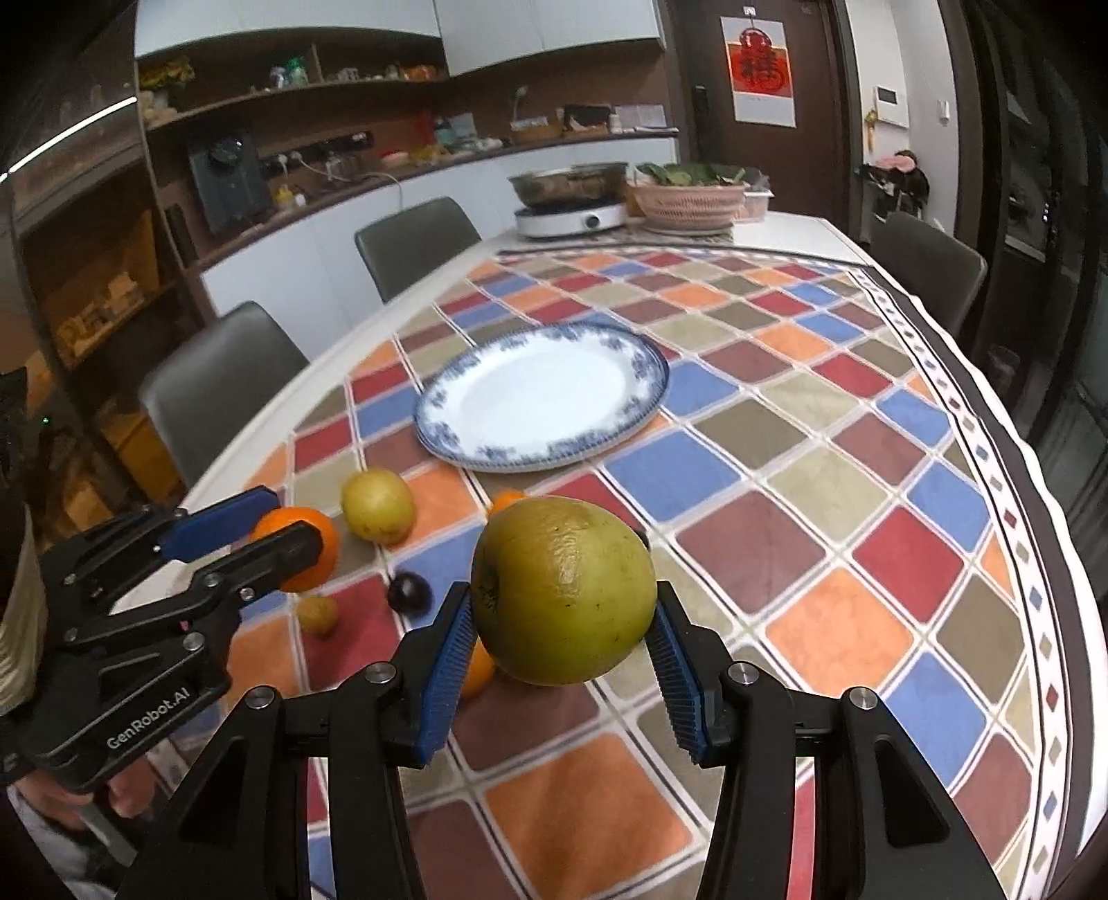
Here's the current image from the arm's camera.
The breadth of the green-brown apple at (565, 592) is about 4.6 centimetres.
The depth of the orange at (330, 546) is 15.0 centimetres.
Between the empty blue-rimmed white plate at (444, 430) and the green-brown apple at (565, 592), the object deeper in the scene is the empty blue-rimmed white plate.
